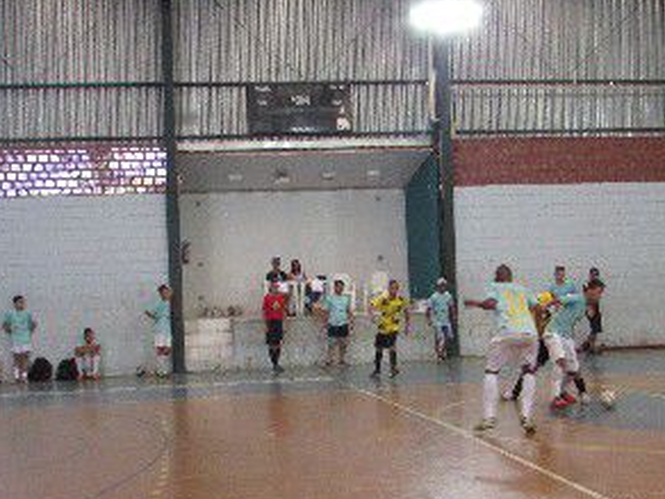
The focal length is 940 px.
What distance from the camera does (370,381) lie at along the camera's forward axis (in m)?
18.5

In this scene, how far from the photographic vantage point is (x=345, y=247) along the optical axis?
88.4 ft

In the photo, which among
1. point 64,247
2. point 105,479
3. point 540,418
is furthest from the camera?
point 64,247

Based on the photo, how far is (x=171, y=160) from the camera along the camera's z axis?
78.8ft

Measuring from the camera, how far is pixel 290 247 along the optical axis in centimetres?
2659

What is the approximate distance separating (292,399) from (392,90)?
1217cm

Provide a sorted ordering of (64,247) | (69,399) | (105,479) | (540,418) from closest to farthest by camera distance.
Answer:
(105,479) → (540,418) → (69,399) → (64,247)

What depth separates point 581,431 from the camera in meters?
10.6

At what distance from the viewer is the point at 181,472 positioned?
8768 mm

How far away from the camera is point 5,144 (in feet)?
77.4

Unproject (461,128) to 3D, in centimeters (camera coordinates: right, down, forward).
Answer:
(343, -320, 2555)

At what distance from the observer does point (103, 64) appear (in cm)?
2425

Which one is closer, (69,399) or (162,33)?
(69,399)

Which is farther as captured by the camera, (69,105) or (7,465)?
(69,105)

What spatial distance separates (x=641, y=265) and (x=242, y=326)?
11.0 meters

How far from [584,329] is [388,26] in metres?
9.82

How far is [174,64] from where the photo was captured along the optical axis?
80.2ft

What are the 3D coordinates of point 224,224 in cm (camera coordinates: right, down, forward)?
(-302, -68, 2634)

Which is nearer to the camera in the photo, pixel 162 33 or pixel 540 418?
pixel 540 418

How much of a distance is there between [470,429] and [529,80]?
657 inches

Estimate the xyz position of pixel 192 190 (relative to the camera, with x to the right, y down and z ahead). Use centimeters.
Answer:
(-389, -162, 2626)

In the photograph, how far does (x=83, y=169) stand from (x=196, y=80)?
3.69m

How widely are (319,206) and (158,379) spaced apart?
7415 millimetres
